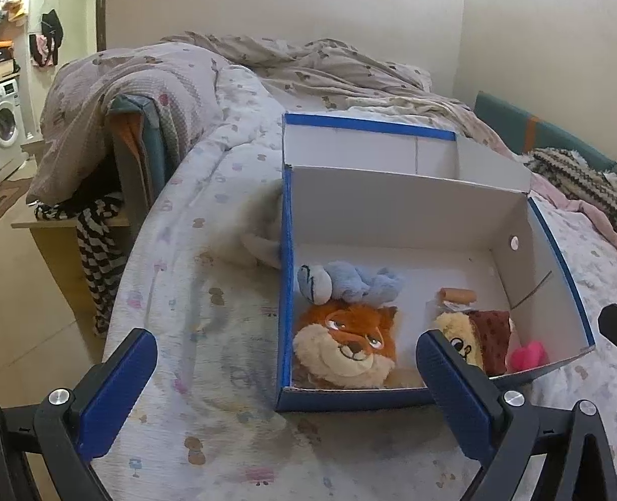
### In this picture, how far from the camera is the small brown roll at pixel column 456, row 296? No need to be exact.
Around 37 centimetres.

### How much distance lies between the orange fox plush at pixel column 348, row 338 and the light blue soft toy at pixel column 350, row 283, point to point? No need to be exact.
Around 6 centimetres.

### Identify the one closer to the camera: the rumpled duvet at pixel column 314, row 62 or the pink ball at pixel column 526, row 355.
The closer one is the pink ball.

